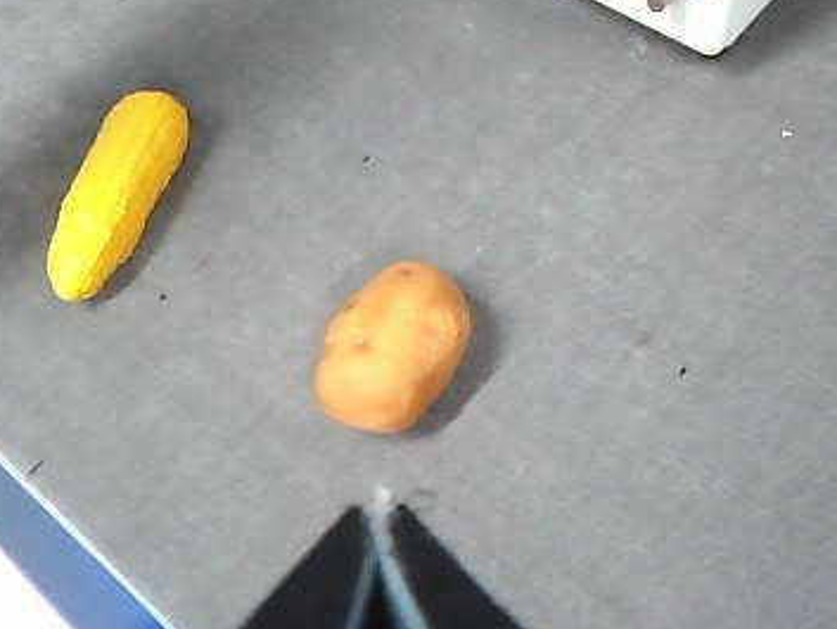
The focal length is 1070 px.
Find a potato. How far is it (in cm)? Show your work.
Location: (397, 340)
Opposite edges: (353, 425), (433, 266)
Size in the image = √((433 − 353)² + (425 − 266)²) = 178 px
Real size ≈ 8.7 cm
Depth = focal length × real size ÷ size in the image = 1070 × 8.7 ÷ 178 = 52.3 cm
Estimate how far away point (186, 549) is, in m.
0.510
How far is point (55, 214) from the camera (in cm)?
61.4
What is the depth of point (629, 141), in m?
0.589
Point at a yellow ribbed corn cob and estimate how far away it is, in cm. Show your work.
Location: (138, 148)
Opposite edges: (64, 297), (166, 93)
Size in the image = √((166 − 64)² + (297 − 93)²) = 228 px
Real size ≈ 12.8 cm
Depth = focal length × real size ÷ size in the image = 1070 × 12.8 ÷ 228 = 60.1 cm
